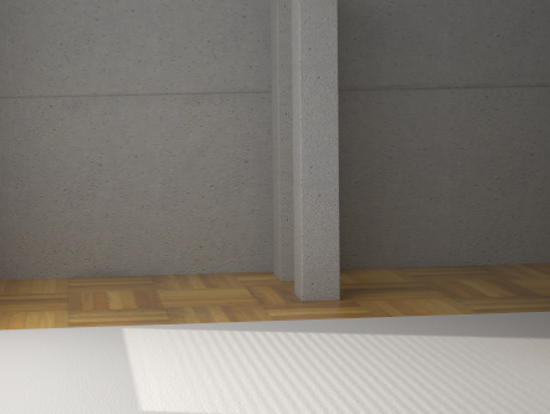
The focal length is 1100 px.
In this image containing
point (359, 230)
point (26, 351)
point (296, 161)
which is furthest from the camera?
point (359, 230)

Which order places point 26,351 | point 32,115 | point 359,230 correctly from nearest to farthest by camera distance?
point 26,351 < point 32,115 < point 359,230

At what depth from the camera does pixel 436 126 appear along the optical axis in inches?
270

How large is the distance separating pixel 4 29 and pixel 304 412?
3426 millimetres

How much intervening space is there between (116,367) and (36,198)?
2243mm

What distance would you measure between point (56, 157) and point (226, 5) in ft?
4.46

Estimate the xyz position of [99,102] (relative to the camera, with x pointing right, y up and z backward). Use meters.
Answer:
(-1.04, 0.62, -6.45)

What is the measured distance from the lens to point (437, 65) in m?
6.81

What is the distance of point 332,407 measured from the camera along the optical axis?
395cm

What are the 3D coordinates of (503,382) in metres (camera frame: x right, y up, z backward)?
(0.85, -0.65, -4.31)

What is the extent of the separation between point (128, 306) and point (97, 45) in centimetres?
167

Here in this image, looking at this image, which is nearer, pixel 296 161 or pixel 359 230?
pixel 296 161

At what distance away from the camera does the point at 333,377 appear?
14.2 feet

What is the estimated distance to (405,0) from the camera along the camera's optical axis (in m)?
6.73

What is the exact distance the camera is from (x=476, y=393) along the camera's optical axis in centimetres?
415

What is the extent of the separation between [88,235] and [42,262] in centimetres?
32

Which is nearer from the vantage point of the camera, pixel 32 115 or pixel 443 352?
pixel 443 352

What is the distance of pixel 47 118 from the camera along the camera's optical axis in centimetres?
640

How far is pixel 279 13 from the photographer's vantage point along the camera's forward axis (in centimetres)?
624

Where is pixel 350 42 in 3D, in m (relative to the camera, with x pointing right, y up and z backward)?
(0.45, 0.99, -6.69)

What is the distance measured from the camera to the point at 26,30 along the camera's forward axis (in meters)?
6.32

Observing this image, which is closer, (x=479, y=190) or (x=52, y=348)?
(x=52, y=348)

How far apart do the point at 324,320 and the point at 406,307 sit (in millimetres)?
523
